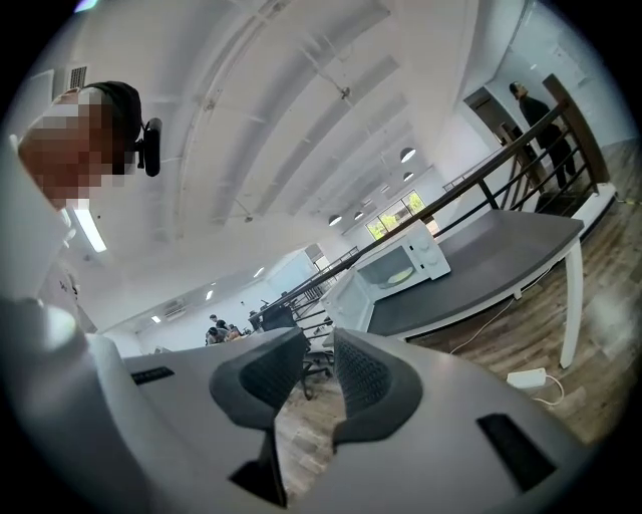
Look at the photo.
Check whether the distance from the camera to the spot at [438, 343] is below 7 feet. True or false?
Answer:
True
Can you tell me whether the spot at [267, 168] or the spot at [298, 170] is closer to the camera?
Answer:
The spot at [267, 168]
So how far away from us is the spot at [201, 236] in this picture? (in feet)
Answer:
11.4 feet
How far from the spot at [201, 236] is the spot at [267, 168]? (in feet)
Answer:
8.3 feet
